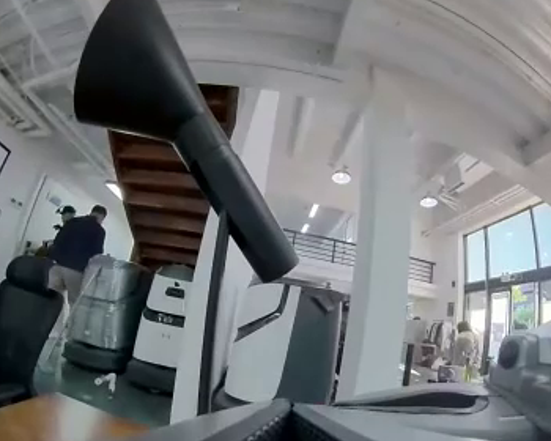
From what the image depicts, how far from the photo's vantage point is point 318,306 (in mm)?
1426

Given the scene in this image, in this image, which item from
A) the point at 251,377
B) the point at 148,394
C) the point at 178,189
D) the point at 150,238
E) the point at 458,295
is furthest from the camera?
the point at 458,295

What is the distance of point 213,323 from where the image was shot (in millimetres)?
181

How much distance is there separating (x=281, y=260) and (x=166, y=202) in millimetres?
2799

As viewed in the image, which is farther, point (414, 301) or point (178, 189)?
point (414, 301)

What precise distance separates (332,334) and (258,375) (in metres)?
0.544

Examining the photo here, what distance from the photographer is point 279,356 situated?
4.209 feet

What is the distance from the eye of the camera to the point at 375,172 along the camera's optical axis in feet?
4.367

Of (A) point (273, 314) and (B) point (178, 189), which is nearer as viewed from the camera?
(A) point (273, 314)

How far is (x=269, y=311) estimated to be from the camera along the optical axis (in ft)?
4.641

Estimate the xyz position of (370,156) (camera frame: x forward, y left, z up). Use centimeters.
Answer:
(147.4, -58.8, 42.1)

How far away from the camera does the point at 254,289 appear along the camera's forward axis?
1544 mm

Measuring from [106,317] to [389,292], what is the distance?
239.7cm

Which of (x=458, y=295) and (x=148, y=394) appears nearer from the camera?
(x=148, y=394)

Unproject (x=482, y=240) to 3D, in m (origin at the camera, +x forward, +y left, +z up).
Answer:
(6.285, -6.701, -0.242)

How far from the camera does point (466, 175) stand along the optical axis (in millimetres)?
5698

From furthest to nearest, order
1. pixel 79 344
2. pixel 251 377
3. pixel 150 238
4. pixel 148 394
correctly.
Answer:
pixel 150 238, pixel 79 344, pixel 148 394, pixel 251 377

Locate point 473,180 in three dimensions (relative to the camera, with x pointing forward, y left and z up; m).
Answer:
(5.758, -5.536, 1.472)

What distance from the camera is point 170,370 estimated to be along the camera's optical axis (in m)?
1.586

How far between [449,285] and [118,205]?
30.524ft

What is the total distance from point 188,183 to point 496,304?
8.012m

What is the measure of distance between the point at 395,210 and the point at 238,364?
4.349ft

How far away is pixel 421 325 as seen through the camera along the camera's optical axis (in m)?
6.792
